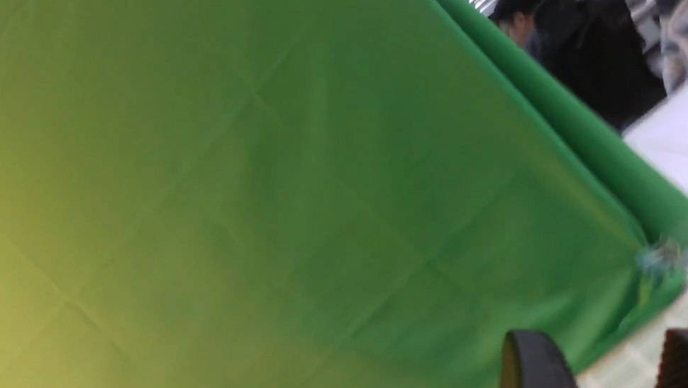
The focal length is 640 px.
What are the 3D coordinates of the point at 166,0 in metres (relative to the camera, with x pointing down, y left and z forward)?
(-0.215, 0.197, 0.731)

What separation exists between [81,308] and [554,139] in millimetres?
589

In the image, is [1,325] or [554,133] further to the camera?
[1,325]

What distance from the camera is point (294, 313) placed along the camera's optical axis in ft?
2.40

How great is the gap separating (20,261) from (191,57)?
0.34m

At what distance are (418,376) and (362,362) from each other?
2.53 inches

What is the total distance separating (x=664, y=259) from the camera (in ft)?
2.12

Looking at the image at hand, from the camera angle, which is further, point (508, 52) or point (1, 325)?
point (1, 325)

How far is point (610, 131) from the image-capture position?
25.90 inches

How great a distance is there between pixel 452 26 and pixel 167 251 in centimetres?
40.9

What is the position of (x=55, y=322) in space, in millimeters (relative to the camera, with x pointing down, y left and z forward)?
(159, 356, 812)

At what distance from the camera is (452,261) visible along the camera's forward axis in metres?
0.69

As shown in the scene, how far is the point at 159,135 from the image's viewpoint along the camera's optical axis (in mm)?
750

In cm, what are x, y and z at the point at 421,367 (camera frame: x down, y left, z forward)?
(19.4, -8.7, 71.2)

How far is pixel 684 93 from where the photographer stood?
3.960ft

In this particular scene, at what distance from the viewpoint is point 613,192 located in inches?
26.23

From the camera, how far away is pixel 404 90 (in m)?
0.67

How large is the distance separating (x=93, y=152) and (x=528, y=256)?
511 millimetres

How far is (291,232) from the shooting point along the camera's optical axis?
2.353 ft

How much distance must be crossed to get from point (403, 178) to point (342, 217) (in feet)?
0.26
